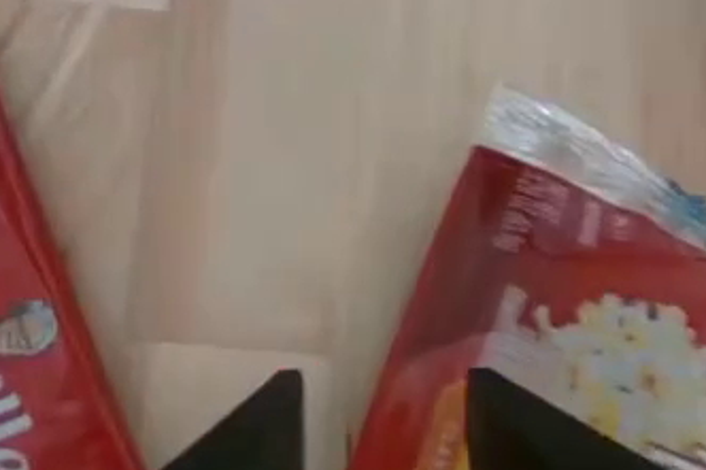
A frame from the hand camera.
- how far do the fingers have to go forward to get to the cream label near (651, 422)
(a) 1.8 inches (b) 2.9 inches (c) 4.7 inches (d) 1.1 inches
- d
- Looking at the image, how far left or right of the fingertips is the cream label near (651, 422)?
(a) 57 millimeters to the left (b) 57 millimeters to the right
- b
